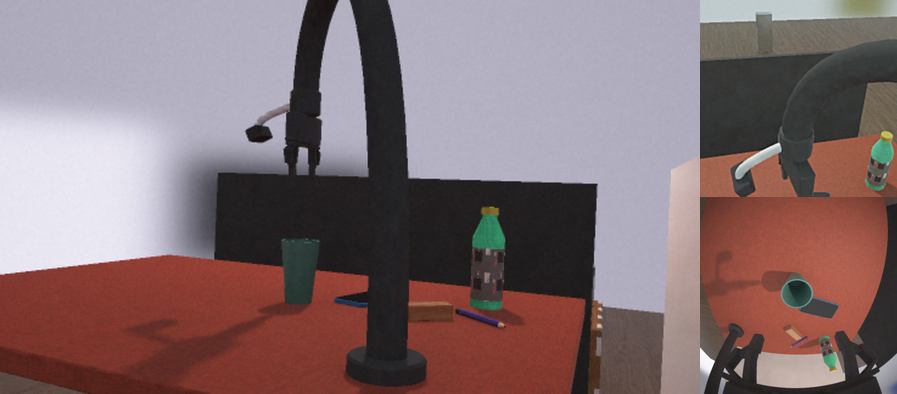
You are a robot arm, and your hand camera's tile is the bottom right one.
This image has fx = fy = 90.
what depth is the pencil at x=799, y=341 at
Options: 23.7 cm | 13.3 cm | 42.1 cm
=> 42.1 cm
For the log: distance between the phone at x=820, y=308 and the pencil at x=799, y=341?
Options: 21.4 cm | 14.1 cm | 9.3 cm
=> 21.4 cm
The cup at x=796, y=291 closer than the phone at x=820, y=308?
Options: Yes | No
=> Yes
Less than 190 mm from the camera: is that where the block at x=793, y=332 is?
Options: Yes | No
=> No
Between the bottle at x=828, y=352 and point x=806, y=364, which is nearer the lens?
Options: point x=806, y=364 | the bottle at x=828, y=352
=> the bottle at x=828, y=352
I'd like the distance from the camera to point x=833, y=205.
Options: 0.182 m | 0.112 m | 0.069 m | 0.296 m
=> 0.182 m
